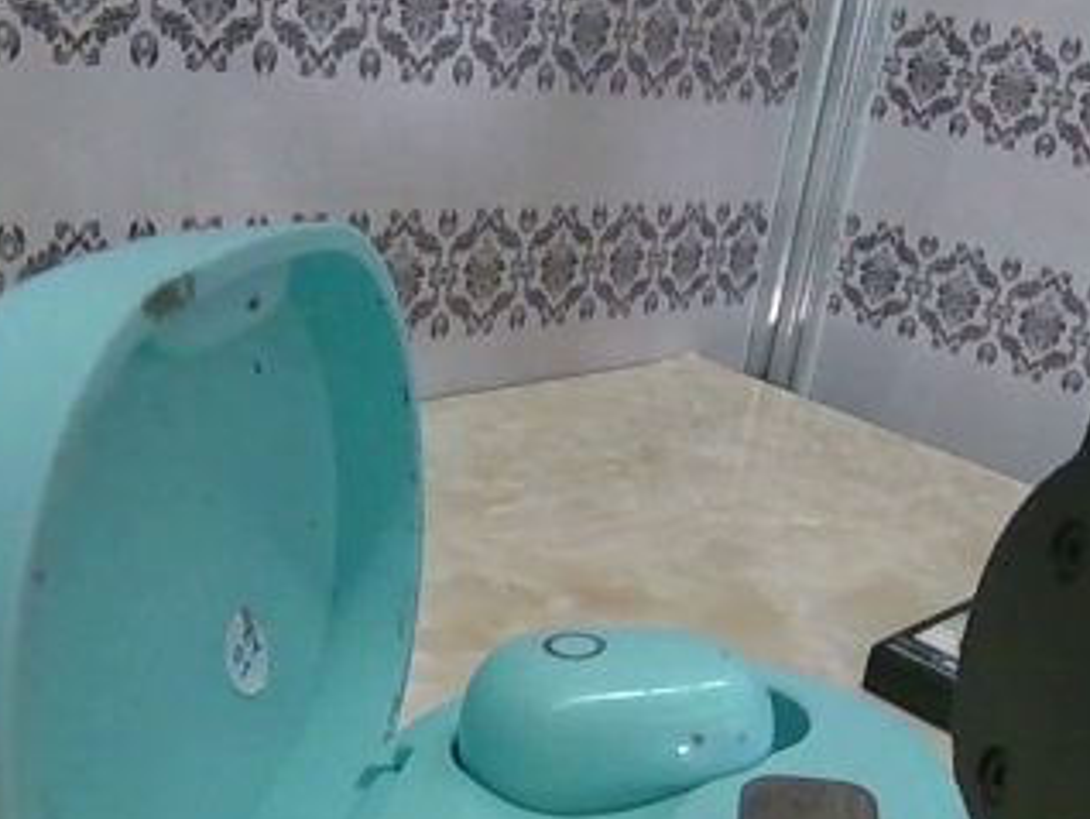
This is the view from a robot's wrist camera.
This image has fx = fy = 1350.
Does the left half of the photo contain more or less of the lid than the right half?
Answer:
More
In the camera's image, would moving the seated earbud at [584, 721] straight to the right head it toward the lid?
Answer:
No
